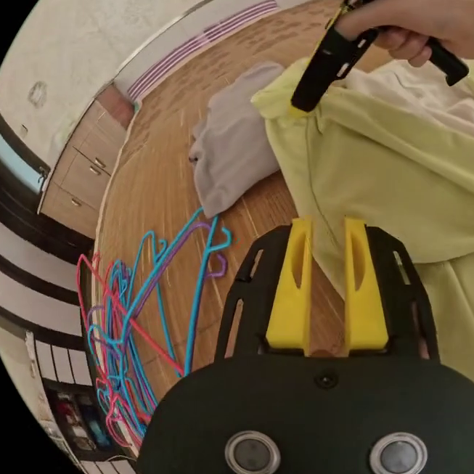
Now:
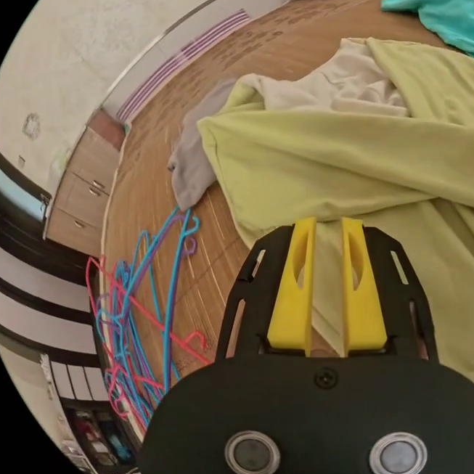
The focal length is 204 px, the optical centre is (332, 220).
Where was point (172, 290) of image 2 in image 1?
[194, 326]
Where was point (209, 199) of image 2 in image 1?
[245, 207]
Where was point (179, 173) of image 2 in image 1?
[205, 166]
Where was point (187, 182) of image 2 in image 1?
[215, 180]
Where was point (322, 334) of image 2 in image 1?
hidden
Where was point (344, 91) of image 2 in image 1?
[427, 101]
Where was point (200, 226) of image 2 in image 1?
[233, 241]
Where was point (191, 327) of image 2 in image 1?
hidden
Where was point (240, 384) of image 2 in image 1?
on the gripper
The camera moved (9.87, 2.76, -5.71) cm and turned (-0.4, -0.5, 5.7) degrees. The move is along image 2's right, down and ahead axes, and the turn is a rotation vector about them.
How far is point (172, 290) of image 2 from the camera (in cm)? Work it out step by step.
Same point in image 1: (194, 326)
Lens distortion: too large to triangulate
Depth ~ 24.2 cm
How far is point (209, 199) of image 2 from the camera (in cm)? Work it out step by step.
Same point in image 1: (245, 207)
Lens distortion: too large to triangulate
Depth ~ 32.0 cm
